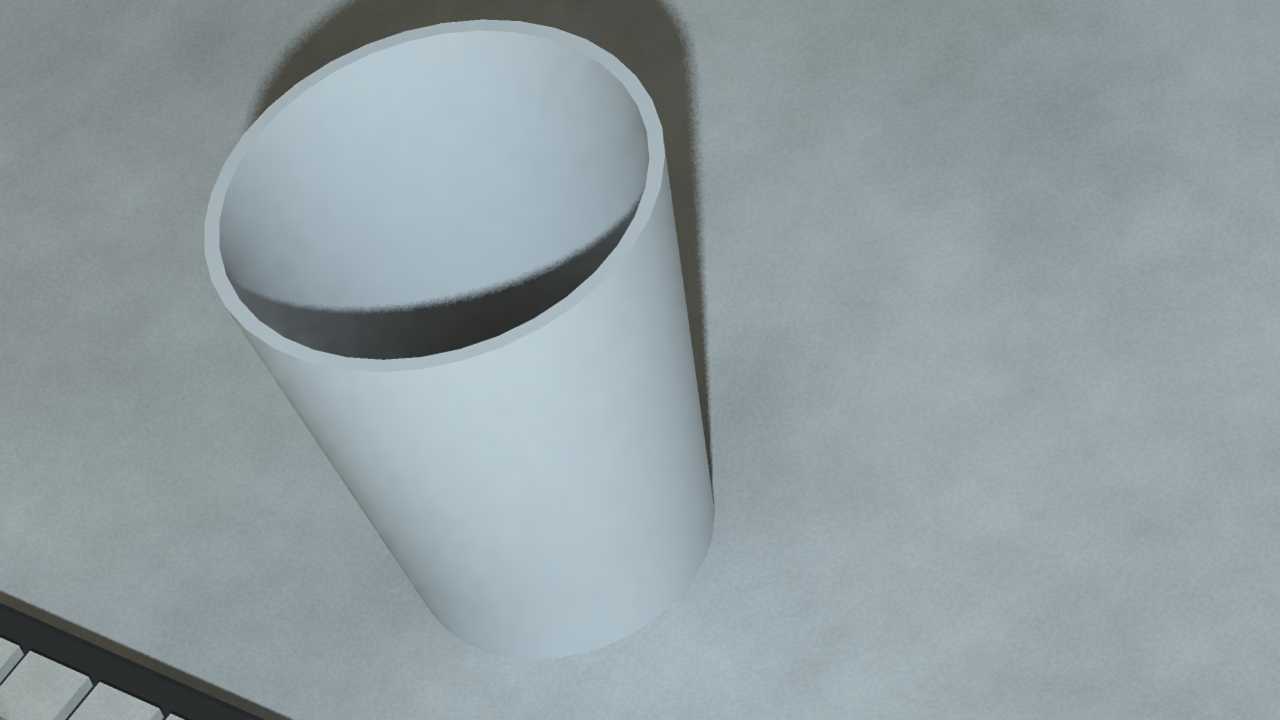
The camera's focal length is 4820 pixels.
How much distance lies between the cup located at <460, 246> and pixel <312, 242>, point to point, in centimetres? Just the number.
3.6
how far away is the cup located at <460, 246> from the camera in this shot
Use centimetres. Just the number.
97.6
How far into the scene is pixel <481, 7>, counting from the camera, in centimetres? Just the number.
110.2
